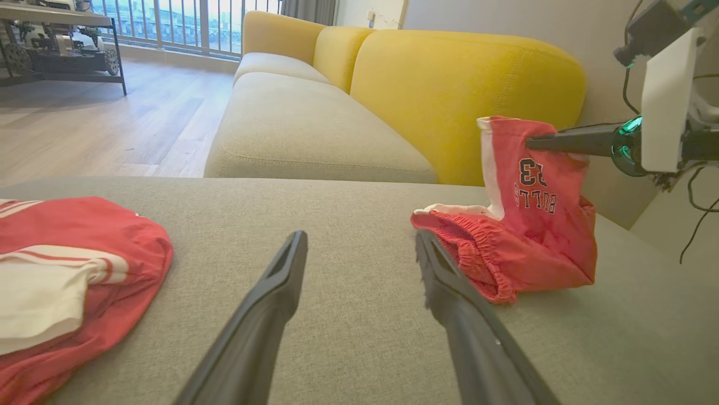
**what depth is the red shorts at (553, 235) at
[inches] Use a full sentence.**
The z-distance from the camera to the red shorts at (553, 235) is 11.1 inches.

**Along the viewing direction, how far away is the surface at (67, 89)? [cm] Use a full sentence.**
The surface at (67, 89) has a depth from the camera of 167.6 centimetres.

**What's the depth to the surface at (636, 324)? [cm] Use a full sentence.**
The surface at (636, 324) appears at a camera distance of 29.3 centimetres.

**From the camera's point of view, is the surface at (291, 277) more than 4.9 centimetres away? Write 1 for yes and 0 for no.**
1

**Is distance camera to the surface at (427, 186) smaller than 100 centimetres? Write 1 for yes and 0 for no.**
1

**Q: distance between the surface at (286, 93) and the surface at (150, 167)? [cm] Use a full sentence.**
The segment joining the surface at (286, 93) and the surface at (150, 167) has a length of 64.7 centimetres.

